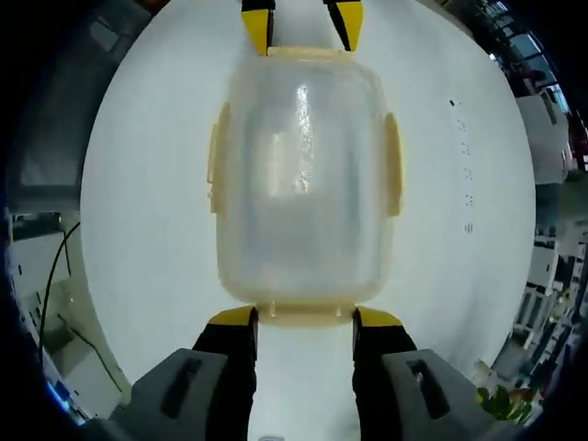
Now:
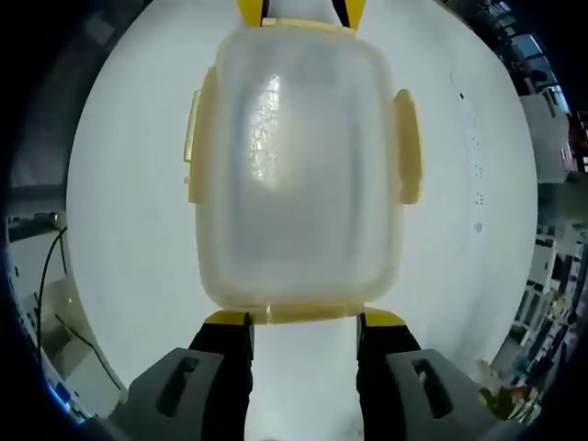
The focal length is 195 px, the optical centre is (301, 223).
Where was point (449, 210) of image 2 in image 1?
[439, 214]
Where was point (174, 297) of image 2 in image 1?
[184, 294]
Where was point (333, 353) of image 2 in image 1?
[332, 348]
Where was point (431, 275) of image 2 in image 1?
[423, 274]
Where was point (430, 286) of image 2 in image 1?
[423, 285]
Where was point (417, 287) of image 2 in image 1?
[410, 286]
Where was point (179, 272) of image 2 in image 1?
[190, 271]
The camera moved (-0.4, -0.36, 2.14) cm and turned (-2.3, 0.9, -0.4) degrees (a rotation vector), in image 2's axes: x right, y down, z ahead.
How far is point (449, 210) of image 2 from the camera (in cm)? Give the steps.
Same point in image 1: (439, 214)
Lens distortion: too large to triangulate
Estimated depth ≈ 18.5 cm
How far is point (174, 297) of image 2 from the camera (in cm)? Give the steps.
Same point in image 1: (184, 294)
Lens distortion: too large to triangulate
Estimated depth ≈ 14.9 cm
